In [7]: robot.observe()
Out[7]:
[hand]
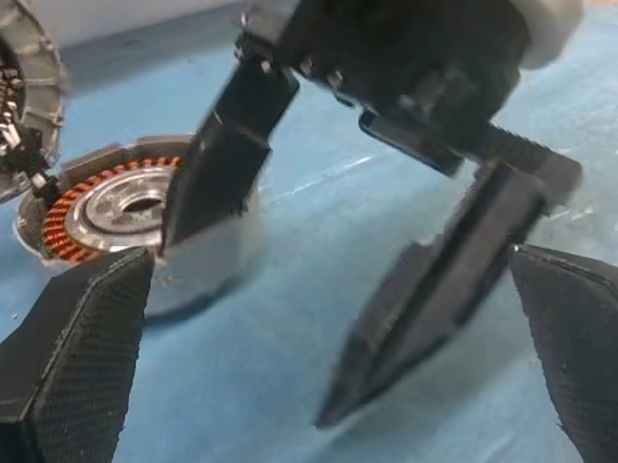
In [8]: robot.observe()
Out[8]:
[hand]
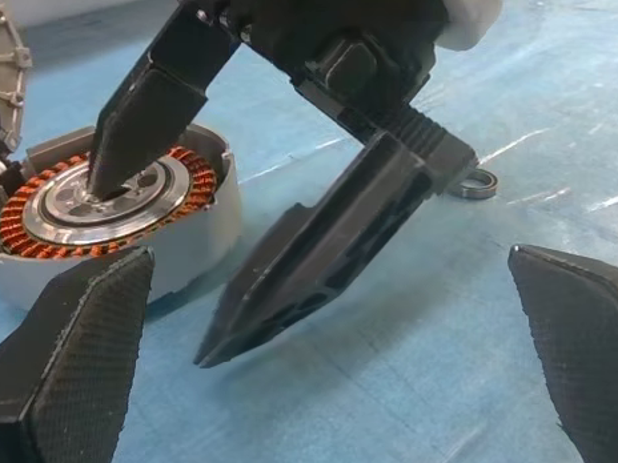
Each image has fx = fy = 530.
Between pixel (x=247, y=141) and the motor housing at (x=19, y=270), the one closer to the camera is the motor housing at (x=19, y=270).
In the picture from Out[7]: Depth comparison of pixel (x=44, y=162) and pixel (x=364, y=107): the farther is pixel (x=44, y=162).
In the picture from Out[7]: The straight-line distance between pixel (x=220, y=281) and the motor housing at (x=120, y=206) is 0.05 m.
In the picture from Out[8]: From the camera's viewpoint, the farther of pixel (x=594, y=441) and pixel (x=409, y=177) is pixel (x=409, y=177).
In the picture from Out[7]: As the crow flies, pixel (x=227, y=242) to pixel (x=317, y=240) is 0.05 m.
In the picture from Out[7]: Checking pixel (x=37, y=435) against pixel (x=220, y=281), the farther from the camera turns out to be pixel (x=220, y=281).
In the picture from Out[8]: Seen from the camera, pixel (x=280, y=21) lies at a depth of 0.13 m.
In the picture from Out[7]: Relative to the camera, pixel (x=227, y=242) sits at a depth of 0.19 m.
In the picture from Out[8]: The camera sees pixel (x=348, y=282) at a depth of 0.13 m.
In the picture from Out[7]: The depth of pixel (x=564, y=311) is 0.09 m.
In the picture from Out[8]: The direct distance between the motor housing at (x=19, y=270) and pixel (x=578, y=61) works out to 0.33 m.
